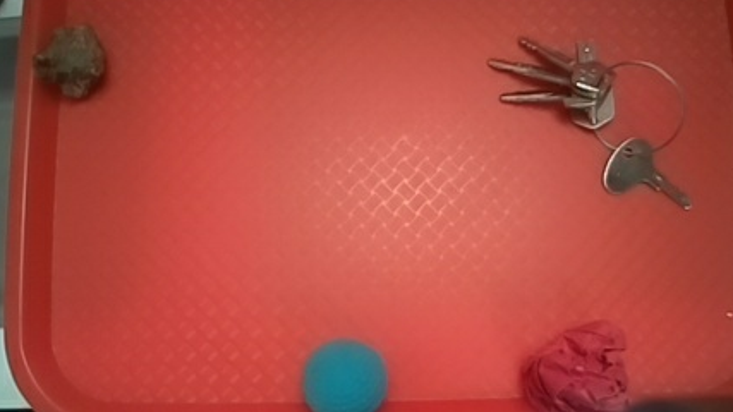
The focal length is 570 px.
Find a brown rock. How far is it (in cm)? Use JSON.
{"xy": [71, 62], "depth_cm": 29.7}
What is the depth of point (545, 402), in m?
0.282
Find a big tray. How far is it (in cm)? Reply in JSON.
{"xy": [393, 155], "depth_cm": 30.9}
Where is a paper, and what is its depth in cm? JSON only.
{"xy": [577, 373], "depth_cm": 27.7}
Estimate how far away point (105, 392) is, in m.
0.296
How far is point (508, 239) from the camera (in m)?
0.305
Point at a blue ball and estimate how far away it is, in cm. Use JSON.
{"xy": [345, 383], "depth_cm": 27.0}
